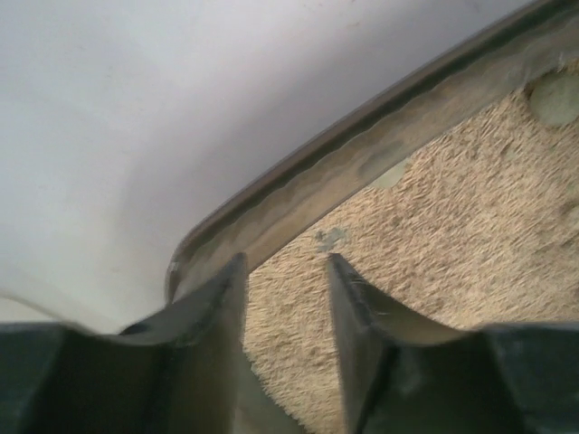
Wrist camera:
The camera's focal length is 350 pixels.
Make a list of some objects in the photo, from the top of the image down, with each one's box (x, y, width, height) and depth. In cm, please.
gray litter clump: [529, 72, 50, 55], 21.7 cm
gray litter clump: [315, 228, 34, 24], 25.3 cm

